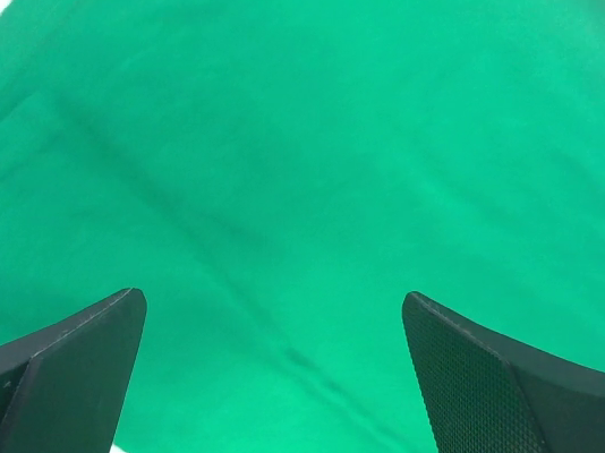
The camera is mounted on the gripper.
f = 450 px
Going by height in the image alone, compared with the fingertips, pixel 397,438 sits lower.
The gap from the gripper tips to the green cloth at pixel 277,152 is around 4.1in.
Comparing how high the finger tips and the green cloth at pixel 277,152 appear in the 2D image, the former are lower.
